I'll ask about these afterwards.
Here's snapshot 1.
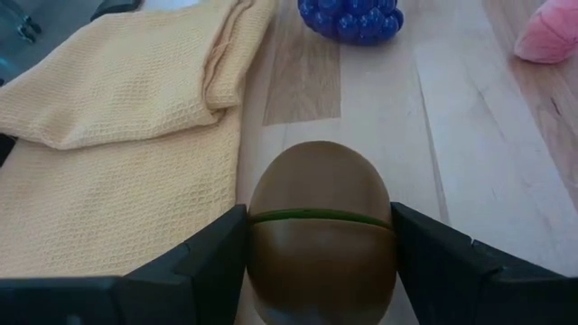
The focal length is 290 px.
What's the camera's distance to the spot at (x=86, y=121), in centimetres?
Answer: approx. 19.2 cm
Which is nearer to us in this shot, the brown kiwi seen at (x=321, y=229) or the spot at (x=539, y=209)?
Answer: the brown kiwi seen at (x=321, y=229)
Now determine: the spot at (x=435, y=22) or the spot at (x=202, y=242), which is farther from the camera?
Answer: the spot at (x=435, y=22)
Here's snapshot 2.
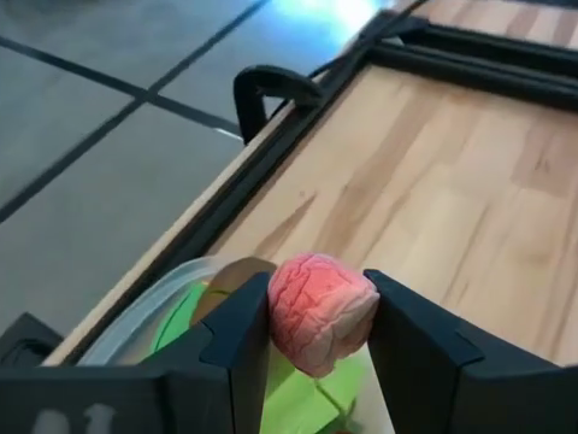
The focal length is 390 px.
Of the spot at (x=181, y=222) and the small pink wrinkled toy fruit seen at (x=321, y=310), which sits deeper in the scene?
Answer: the spot at (x=181, y=222)
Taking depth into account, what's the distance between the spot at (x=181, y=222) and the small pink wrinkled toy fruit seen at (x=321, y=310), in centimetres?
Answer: approx. 25.8 cm
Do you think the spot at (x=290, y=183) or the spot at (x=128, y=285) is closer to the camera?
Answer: the spot at (x=128, y=285)
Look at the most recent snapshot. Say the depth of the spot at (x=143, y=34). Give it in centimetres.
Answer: approx. 230.8 cm
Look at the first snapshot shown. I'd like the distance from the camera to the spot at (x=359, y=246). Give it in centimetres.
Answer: approx. 8.2 cm
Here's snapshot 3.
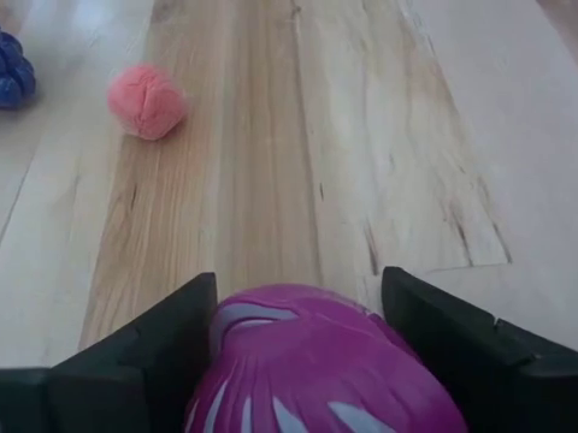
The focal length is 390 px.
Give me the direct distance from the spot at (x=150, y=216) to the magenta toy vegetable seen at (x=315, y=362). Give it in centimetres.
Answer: approx. 8.4 cm
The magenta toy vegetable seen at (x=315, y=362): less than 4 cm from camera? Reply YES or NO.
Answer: NO
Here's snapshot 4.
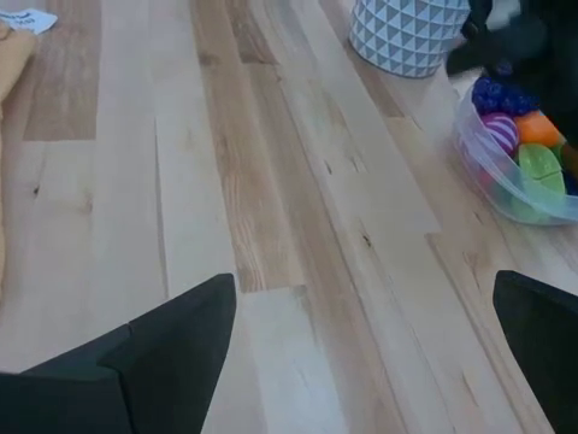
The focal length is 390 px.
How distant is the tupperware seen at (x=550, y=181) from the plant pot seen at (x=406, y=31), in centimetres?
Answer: approx. 22.3 cm
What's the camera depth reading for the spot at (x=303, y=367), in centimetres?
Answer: approx. 23.3 cm
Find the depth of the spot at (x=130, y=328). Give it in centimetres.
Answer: approx. 7.6 cm
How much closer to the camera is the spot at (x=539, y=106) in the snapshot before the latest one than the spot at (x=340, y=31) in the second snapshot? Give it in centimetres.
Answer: 191.4 cm
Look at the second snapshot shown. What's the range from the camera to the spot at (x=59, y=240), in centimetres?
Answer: approx. 139.7 cm
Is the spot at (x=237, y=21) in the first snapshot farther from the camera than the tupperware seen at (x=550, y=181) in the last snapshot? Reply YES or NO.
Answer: NO
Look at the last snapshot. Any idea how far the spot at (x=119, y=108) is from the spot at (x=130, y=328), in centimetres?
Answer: approx. 30.7 cm
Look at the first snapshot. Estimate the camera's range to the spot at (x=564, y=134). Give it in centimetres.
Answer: approx. 12.5 cm
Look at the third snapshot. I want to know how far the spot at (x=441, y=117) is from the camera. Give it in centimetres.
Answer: approx. 12.9 cm
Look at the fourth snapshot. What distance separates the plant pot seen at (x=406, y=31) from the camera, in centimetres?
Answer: approx. 41.8 cm
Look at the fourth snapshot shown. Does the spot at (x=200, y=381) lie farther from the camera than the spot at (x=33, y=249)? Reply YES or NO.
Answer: NO
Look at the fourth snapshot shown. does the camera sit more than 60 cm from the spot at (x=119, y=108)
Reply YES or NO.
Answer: NO
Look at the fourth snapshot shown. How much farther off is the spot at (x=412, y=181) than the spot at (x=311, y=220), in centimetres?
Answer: approx. 4.8 cm
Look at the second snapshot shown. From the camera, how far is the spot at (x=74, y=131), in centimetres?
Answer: approx. 178.6 cm
